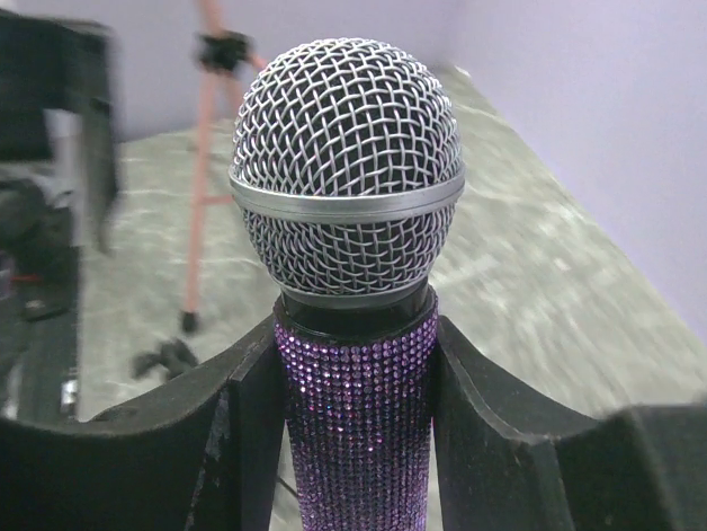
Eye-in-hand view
Between the surface at x=429, y=139 and the surface at x=285, y=308, the one closer to the camera is the surface at x=429, y=139.
From the viewpoint of this photo, the surface at x=126, y=359 is 59.4 centimetres away.
The range from the camera to the surface at x=435, y=346 is 12.0 centimetres.
Looking through the camera, the surface at x=624, y=72 is about 58.3 centimetres away.
The surface at x=570, y=272 lies at roughly 63.4 centimetres from the camera.
distance from the surface at x=435, y=346 to the surface at x=285, y=308 is roughly 3.8 centimetres
The vector from the surface at x=570, y=272 to the surface at x=429, y=139 has a length of 60.6 centimetres.
